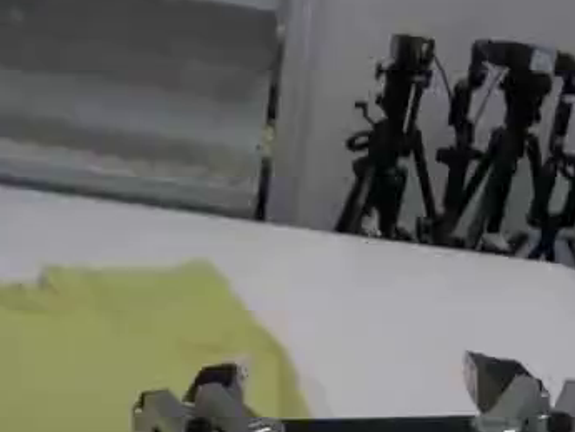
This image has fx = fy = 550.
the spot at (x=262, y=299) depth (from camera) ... 50.9 centimeters
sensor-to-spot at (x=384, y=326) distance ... 48.6 centimeters
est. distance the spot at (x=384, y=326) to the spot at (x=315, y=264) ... 13.8 centimeters
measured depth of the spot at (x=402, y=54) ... 107.7 centimeters
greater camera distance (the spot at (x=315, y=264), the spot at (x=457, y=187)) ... The spot at (x=457, y=187)
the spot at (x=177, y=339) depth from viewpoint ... 42.7 centimeters
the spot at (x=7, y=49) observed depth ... 141.2 centimeters
